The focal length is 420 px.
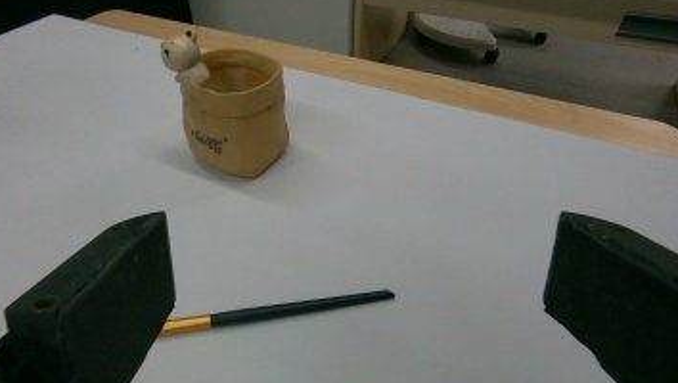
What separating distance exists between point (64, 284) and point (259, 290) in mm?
194

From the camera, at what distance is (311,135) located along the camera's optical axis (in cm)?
37.4

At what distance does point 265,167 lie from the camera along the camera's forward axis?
328 millimetres

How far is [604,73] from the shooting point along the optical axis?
5.757 ft

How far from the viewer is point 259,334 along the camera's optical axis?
229mm

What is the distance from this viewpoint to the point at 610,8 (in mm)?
1203

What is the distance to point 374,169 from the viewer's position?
1.109 feet

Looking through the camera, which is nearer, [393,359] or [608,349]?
[608,349]

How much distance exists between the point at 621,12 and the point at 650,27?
86 millimetres

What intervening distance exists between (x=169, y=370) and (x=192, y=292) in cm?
4.9

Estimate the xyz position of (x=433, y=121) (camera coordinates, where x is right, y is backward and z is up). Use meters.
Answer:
(0.087, -0.391, 0.064)

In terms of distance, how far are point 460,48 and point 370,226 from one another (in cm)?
181.8

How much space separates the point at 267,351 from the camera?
0.726 ft

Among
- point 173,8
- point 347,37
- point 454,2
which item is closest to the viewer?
point 454,2

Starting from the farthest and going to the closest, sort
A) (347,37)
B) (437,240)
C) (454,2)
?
(347,37)
(454,2)
(437,240)

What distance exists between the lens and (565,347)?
0.227 m

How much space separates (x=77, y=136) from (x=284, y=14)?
1.356 m

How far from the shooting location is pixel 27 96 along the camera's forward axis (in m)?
0.424

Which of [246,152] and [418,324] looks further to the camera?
[246,152]

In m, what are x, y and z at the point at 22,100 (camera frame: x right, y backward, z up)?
(-0.330, -0.418, 0.095)

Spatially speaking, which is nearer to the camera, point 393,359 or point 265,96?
point 393,359

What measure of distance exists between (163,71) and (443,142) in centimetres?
31.7

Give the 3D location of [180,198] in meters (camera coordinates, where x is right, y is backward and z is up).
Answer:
(-0.120, -0.311, -0.005)
